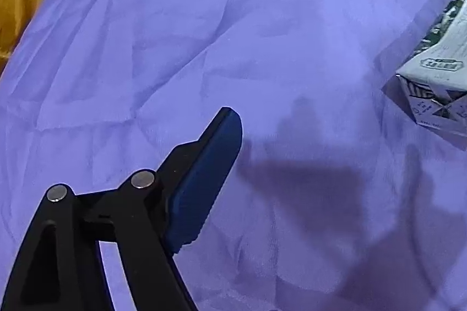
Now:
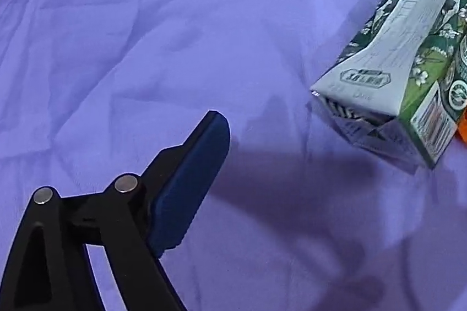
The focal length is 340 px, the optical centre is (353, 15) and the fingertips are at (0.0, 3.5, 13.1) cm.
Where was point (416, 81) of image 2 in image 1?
out of view
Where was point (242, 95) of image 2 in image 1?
[324, 79]
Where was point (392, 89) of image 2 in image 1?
[466, 72]
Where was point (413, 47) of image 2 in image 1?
out of view
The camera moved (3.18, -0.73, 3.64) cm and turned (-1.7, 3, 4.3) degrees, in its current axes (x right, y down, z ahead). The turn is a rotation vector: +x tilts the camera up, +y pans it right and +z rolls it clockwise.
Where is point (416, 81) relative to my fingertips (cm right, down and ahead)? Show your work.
In image 1: out of view, so can't triangulate
Depth by eye ≈ 11.4 cm
Right of the camera = (x − centre x) × depth ÷ focal length = (416 − 353) × 11.4 ÷ 340 = 2.1 cm
Down from the camera = (y − centre y) × depth ÷ focal length = (81 − 15) × 11.4 ÷ 340 = 2.2 cm
From the fingertips = (right, down, depth) − fingertips = (2.1, 2.2, 11.4) − (0.0, 3.5, 13.1) = (2.1, -1.3, -1.7) cm
Between the fingers? maybe
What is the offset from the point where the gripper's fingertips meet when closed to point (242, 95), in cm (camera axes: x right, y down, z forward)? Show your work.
In image 1: (324, 79)
Lens distortion: too large to triangulate
Depth by eye ≈ 15.4 cm
Right of the camera ≈ -5.4 cm
Down from the camera ≈ 3.9 cm
From the fingertips = (right, down, depth) − fingertips = (-5.4, 3.9, 15.4) − (0.0, 3.5, 13.1) = (-5.4, 0.4, 2.3) cm
Between the fingers? no
